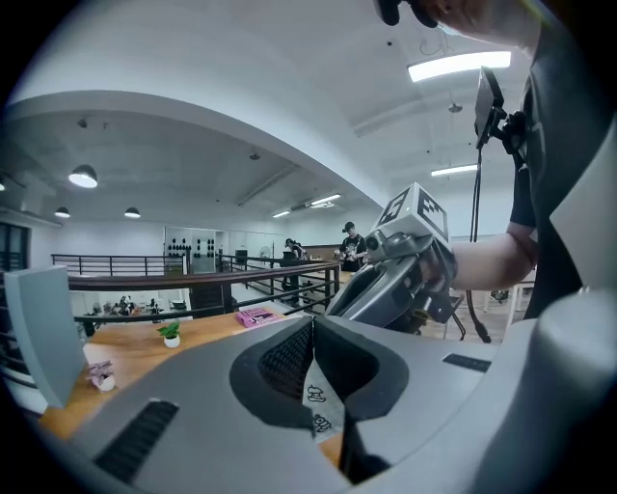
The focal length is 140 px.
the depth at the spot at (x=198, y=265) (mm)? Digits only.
5975
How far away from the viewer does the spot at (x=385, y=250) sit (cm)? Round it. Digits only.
16
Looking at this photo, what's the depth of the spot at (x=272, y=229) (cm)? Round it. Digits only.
630
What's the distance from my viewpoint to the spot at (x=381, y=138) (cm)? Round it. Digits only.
246
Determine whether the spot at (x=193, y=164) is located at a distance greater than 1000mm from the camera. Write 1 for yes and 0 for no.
1
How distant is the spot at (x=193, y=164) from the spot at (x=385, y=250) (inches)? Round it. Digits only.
184
